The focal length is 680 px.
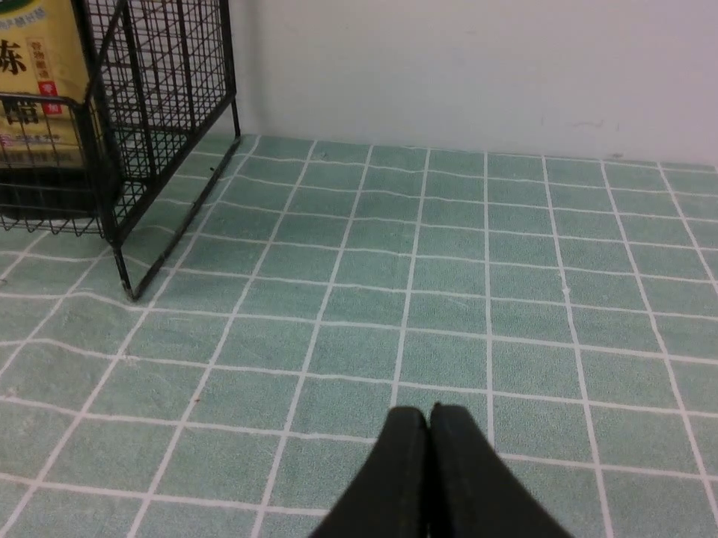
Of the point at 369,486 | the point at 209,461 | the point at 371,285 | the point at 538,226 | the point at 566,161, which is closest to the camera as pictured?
the point at 369,486

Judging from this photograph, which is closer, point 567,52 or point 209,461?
point 209,461

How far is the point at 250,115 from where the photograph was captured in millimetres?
589

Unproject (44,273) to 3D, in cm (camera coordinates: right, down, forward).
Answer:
(-18.9, 0.3, 42.7)

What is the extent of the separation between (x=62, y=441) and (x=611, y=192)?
0.413 metres

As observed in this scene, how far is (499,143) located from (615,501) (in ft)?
1.174

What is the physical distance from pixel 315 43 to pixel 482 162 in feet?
0.539

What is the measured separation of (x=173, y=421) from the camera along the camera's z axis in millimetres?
327

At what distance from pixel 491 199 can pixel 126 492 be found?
1.078ft

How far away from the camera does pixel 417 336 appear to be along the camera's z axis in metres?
0.377

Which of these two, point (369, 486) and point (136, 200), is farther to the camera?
point (136, 200)

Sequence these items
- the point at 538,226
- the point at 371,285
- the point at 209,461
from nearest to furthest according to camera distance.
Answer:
1. the point at 209,461
2. the point at 371,285
3. the point at 538,226

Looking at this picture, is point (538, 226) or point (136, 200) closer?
point (136, 200)

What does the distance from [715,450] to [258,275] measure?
0.271 metres

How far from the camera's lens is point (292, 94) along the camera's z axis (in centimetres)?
57.3

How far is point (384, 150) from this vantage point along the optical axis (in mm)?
578

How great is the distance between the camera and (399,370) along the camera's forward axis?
35.4cm

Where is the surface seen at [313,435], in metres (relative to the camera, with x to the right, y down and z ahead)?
(-0.021, 0.078, 0.319)

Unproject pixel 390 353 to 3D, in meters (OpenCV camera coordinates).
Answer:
(0.017, 0.046, 0.366)

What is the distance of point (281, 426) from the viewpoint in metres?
0.324

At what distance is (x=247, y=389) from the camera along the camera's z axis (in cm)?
34.4

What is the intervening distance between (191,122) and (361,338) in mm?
228

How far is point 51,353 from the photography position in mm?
366
